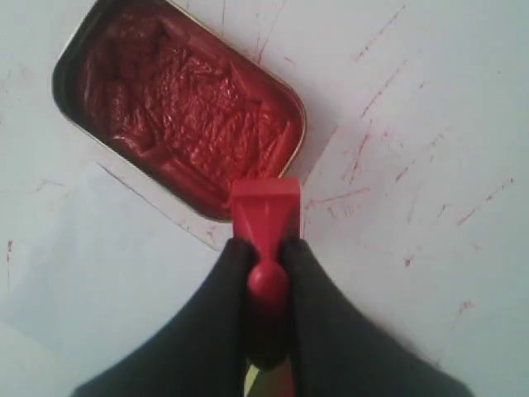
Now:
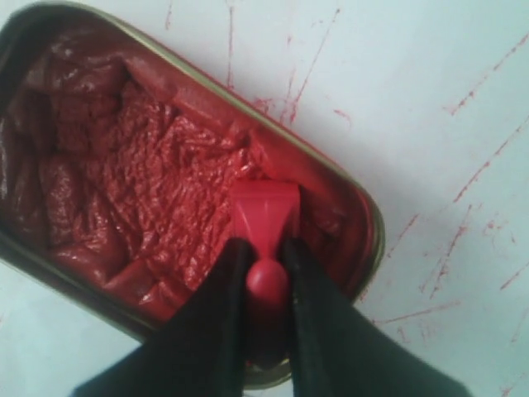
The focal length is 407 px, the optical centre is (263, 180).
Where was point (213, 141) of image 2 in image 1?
[210, 70]
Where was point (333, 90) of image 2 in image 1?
[284, 45]
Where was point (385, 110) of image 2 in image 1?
[315, 57]
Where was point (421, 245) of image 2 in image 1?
[341, 146]
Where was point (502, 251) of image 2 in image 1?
[395, 153]
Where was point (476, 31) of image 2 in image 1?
[367, 12]
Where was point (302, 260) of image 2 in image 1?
on the gripper
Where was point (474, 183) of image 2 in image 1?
[372, 105]
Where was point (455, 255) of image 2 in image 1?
[364, 154]
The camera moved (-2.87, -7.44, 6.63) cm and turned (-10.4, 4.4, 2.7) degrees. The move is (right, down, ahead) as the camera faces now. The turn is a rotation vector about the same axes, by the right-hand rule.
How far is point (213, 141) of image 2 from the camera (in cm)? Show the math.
In image 1: (210, 70)
Lens distortion: small
Corrected for the turn = (210, 70) rotated by (10.4, -4.4, -2.7) degrees = (165, -13)
Parallax in y = -13 - 141 = -154 px
Pixels from centre = -13 - 180 = -193 px
Depth = (focal length * move down - pixels from centre * move ahead) / parallax = (407 * (-7.44) - (-193) * 6.63) / (-154) = (-3028.08 - (-1279.59)) / (-154) = -1748.49 / (-154) = 11.4 cm
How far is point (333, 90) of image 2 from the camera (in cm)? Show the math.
In image 1: (284, 45)
Lens distortion: small
Corrected for the turn = (284, 45) rotated by (10.4, -4.4, -2.7) degrees = (244, -43)
Parallax in y = -43 - 90 = -133 px
Pixels from centre = -43 - 180 = -223 px
Depth = (focal length * move down - pixels from centre * move ahead) / parallax = (407 * (-7.44) - (-223) * 6.63) / (-133) = (-3028.08 - (-1478.49)) / (-133) = -1549.59 / (-133) = 11.7 cm
